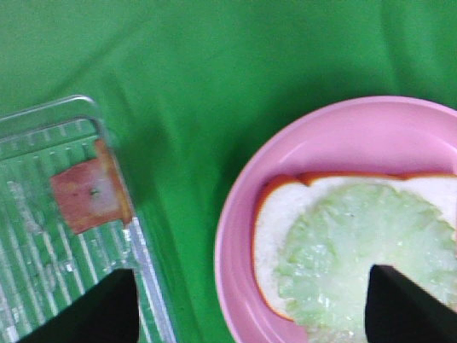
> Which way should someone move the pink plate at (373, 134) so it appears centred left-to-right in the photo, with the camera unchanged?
left
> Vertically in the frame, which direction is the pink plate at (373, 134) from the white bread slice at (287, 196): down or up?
up
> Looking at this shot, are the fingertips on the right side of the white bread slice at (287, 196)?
No
